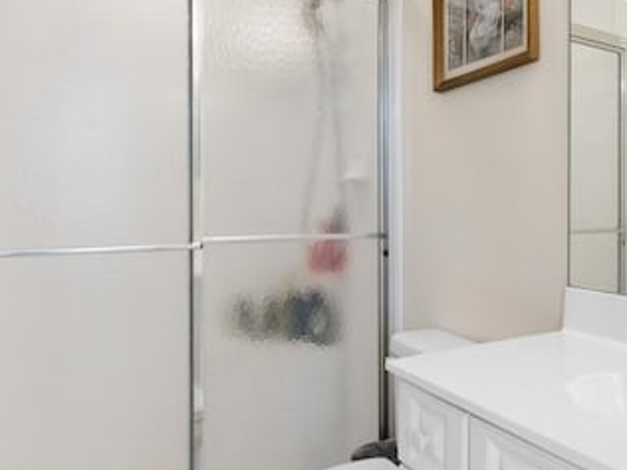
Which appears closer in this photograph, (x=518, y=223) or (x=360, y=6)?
(x=518, y=223)

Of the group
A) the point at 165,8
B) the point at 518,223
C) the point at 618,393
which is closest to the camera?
the point at 618,393

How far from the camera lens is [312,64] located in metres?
2.00

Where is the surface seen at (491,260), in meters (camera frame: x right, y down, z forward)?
(0.52, 0.08, 1.59)

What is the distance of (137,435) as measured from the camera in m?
1.85

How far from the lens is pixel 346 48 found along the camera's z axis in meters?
2.05

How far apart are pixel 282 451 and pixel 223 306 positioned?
54cm

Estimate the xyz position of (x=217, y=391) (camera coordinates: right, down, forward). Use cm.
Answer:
(-28, 49, 192)

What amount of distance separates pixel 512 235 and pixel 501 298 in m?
0.19

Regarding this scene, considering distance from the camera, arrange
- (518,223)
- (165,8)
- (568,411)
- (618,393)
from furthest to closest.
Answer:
1. (165,8)
2. (518,223)
3. (618,393)
4. (568,411)

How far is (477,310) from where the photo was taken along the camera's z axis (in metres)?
1.66

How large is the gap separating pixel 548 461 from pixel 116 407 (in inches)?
55.9

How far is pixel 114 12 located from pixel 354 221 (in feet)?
3.16

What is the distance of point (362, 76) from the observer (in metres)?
2.07

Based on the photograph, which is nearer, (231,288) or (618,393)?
(618,393)

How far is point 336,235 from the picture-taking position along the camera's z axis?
6.74 feet

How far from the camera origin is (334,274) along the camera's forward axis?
207 cm

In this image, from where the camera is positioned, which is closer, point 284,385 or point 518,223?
point 518,223

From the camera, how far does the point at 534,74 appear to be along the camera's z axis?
1.40 metres

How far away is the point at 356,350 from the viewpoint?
83.4 inches

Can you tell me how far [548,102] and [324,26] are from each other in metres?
0.94

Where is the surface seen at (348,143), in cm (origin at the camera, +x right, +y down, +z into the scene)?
(14, -33, 206)

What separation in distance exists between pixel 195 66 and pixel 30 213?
60 centimetres
